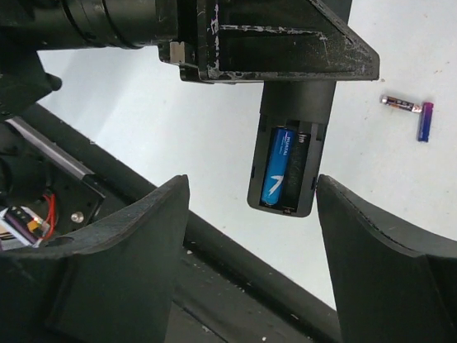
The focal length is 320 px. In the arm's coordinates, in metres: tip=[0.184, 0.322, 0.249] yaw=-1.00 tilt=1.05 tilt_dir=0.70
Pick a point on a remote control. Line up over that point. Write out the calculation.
Remote control: pixel (288, 156)
Where the gripper would land: (266, 185)
Offset right in the image ≈ 0.013 m
Offset up in the image ≈ 0.015 m
Image right, in the arm's axes = (cos(yaw), sin(yaw)) = (cos(-1.00), sin(-1.00)) = (0.540, -0.841)
Image up, in the arm's axes = (-sin(yaw), cos(yaw)) = (0.841, 0.540)
Move = offset right * image right + offset up * image up = 0.013 * (0.540, -0.841) + 0.015 * (0.841, 0.540) = (0.020, -0.003) m
Target = tip + move = (0.184, 0.322) + (0.020, -0.003) = (0.204, 0.319) m
Length of the move = sqrt(0.020^2 + (-0.003)^2) = 0.02022 m
Lined up already (within 0.02 m)? 0.02022 >= 0.02, so no
